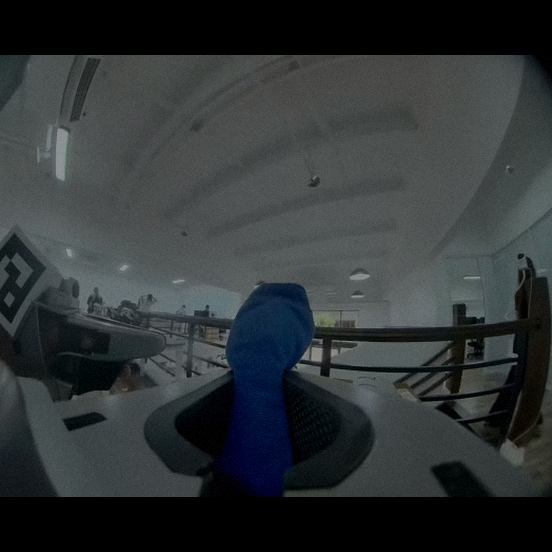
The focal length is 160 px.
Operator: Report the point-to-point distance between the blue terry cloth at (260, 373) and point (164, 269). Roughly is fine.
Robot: 5.2m
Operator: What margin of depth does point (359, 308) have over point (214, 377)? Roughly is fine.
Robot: 5.6m
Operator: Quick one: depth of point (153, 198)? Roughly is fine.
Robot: 2.8m
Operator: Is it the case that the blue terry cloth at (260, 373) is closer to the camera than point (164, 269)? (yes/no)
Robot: yes
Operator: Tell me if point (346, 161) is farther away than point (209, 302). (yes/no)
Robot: no
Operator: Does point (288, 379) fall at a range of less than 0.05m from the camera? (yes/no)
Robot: no
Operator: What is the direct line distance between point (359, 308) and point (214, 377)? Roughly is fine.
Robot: 6.6m
